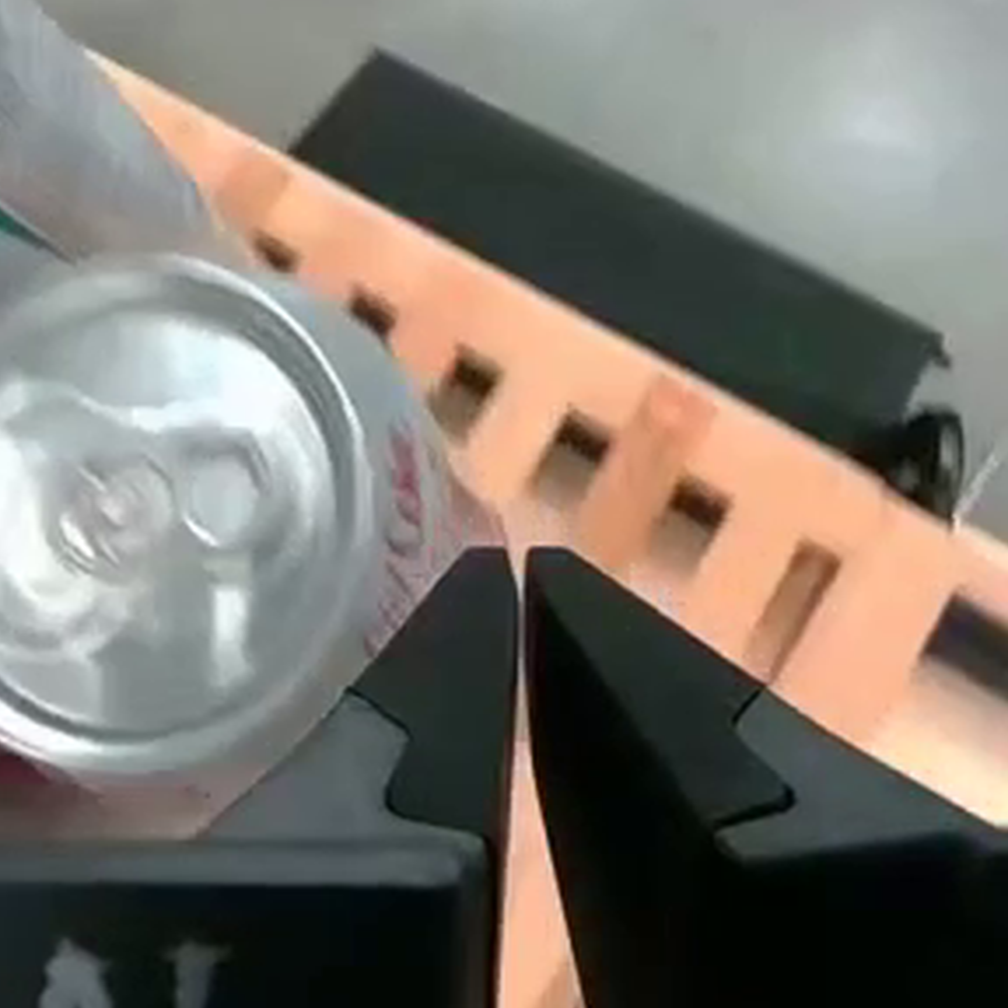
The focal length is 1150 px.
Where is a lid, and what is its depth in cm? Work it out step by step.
Location: (127, 491)
Edge pixels: (94, 269), (156, 776)
Span in pixels = sqrt((156 - 94)^2 + (776 - 269)^2) = 511 px
Physical span ≈ 5.1 cm
Depth = focal length * physical span / span in pixels = 1150 * 5.1 / 511 = 11.5 cm
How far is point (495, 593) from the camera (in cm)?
9.3
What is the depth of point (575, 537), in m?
0.234
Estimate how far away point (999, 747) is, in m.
0.362
